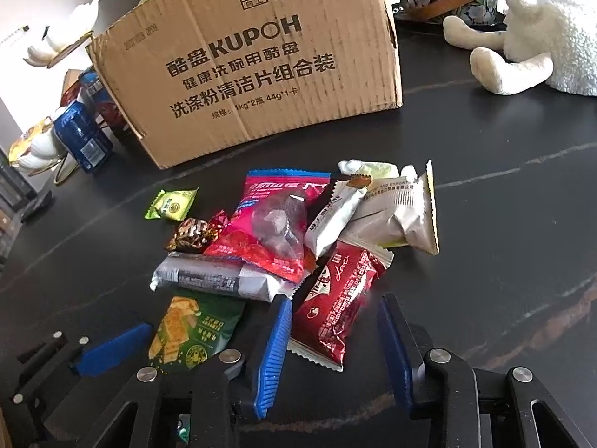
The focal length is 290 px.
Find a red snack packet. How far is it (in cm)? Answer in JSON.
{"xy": [323, 321], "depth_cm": 11.6}
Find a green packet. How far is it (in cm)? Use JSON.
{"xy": [199, 323], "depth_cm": 13.5}
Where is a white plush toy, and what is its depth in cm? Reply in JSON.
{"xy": [545, 50], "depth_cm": 17.8}
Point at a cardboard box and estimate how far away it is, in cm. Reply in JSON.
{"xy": [276, 37], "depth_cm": 15.8}
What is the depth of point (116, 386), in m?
0.126
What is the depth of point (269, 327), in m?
0.092
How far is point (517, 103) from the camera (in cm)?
20.0
